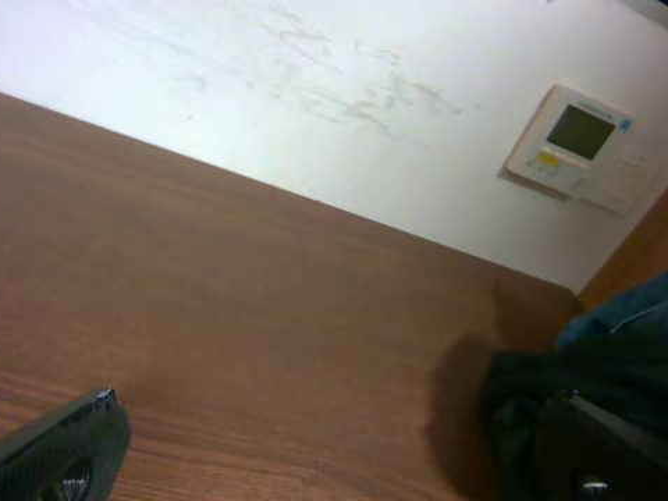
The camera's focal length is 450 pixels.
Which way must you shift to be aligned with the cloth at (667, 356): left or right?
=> Right.
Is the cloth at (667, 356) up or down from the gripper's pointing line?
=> Down.
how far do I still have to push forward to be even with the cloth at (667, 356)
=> 16.3 centimetres.
